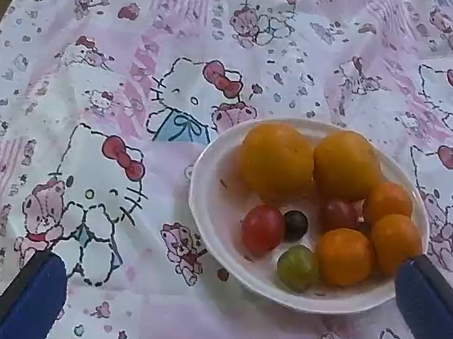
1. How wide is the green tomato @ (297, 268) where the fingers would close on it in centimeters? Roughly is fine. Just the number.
3
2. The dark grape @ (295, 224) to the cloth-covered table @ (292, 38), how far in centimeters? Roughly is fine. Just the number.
26
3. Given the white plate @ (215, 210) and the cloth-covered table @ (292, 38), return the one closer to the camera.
white plate
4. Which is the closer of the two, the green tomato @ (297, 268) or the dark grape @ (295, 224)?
green tomato
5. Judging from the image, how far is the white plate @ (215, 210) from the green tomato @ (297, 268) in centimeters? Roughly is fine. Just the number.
8
